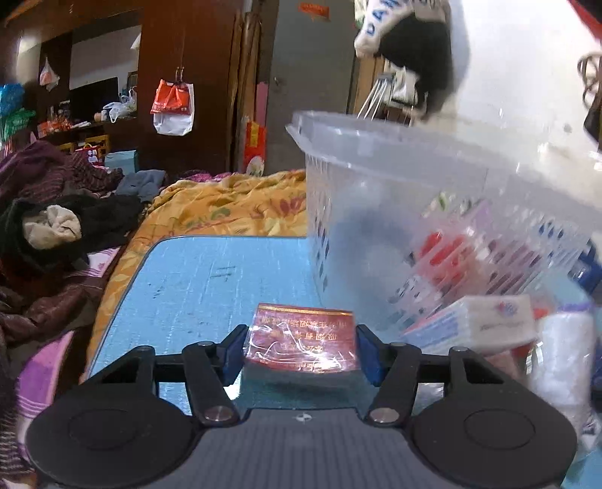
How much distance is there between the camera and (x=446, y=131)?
1065mm

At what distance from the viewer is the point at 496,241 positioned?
13.6 centimetres

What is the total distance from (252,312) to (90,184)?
1.280m

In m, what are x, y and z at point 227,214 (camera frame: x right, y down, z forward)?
(-0.233, -0.170, 0.864)

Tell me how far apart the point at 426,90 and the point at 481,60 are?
13.12 inches

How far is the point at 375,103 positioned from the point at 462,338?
6.042 ft

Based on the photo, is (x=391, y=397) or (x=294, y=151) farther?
(x=294, y=151)

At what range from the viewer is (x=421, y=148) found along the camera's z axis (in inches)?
3.96

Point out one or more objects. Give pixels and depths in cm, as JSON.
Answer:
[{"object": "red packet", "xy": [301, 340], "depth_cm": 12.8}, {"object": "basket", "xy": [395, 181], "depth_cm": 11.0}, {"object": "blue worktop", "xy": [211, 278], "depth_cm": 22.3}]

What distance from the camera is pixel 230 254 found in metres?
0.253

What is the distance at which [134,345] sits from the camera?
0.156 meters

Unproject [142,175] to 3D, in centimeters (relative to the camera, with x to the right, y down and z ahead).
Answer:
(-74.9, -43.4, 112.3)

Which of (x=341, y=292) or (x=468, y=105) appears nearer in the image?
(x=341, y=292)

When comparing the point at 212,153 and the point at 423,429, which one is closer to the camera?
the point at 423,429

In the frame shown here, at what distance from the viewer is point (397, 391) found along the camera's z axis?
2.73 inches

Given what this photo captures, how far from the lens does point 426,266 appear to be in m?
0.141

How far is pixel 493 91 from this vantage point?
28.41 inches

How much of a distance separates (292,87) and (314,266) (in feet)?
8.176
